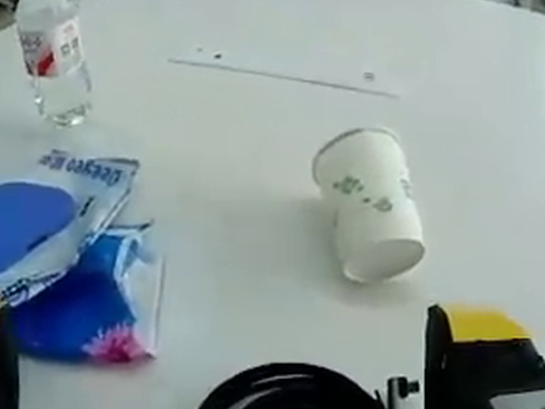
The point at 142,270 has a depth from the camera of 25.8 cm.
The camera sees the point at 459,197 at a depth of 32.9 cm.
The point at 289,79 lies at roughly 47.1 cm from the camera.
Seen from the camera, the point at 73,199 lies at a depth of 28.0 cm.
Going straight from the point at 289,79 to the point at 272,335 covers 32.6 cm.
Between the point at 469,44 and the point at 232,220, the one more in the foreground is the point at 232,220.
